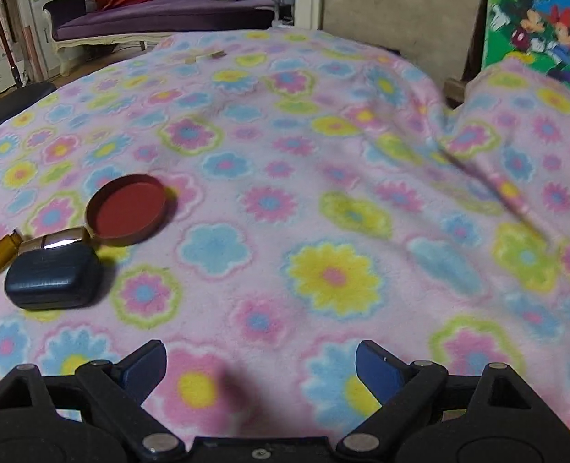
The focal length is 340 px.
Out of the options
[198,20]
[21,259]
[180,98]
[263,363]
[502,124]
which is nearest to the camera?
[263,363]

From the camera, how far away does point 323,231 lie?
0.250 metres

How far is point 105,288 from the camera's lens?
0.735ft

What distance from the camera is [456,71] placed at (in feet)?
1.923

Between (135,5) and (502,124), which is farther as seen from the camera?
(135,5)

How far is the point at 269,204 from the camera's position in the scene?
0.901 feet

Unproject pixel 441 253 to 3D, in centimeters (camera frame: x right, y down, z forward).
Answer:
(11.9, 1.4, 24.0)

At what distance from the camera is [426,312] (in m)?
0.204

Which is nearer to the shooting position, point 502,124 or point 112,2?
point 502,124

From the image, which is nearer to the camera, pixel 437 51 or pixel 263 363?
pixel 263 363

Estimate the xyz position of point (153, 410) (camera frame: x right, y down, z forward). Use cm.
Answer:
(-7.4, 10.1, 16.5)

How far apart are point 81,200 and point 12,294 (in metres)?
0.121

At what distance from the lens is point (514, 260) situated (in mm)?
242

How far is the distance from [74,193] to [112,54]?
2318mm

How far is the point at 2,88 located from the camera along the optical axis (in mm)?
1731

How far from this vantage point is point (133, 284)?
227 mm

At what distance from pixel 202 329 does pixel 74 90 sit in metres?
0.626

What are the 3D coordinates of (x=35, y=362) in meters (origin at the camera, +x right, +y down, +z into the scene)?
(-0.176, 0.089, 0.181)

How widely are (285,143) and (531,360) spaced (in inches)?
11.52

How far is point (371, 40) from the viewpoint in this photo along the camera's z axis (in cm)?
65.2

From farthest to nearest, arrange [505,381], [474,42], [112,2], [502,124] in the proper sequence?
[112,2] > [474,42] > [502,124] > [505,381]

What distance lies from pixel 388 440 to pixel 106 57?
8.556ft

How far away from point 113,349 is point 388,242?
0.667 feet
